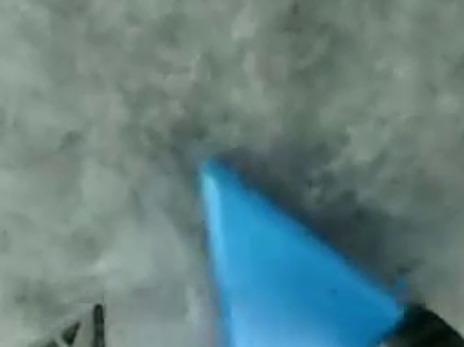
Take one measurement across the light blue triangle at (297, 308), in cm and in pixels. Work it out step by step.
Physical size ~ 2.5 cm
Edge pixels: (219, 319), (395, 295)
Apparent size = sqrt((395 - 219)**2 + (319 - 295)**2) = 178 px
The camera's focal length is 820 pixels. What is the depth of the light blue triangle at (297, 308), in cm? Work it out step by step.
Distance = focal length * physical size / apparent size = 820 * 2.5 / 178 = 11.5 cm
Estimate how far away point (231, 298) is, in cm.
11.5
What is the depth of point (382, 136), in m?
0.111
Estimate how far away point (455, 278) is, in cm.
12.0
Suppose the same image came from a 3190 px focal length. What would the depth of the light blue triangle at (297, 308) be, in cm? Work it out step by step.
Distance = focal length * physical size / apparent size = 3190 * 2.5 / 178 = 44.8 cm
